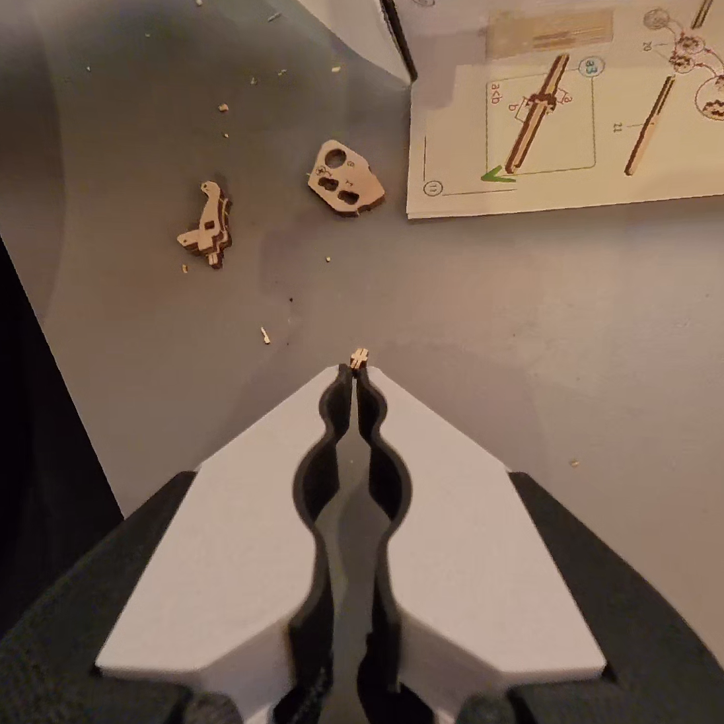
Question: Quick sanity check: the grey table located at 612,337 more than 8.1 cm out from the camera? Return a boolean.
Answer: True

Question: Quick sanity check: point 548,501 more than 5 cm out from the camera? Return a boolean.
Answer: True

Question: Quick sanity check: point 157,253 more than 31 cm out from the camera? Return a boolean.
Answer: False

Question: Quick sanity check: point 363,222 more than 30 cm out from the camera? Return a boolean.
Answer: False

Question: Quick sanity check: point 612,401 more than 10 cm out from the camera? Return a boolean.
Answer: True

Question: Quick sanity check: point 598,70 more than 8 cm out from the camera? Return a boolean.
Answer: True

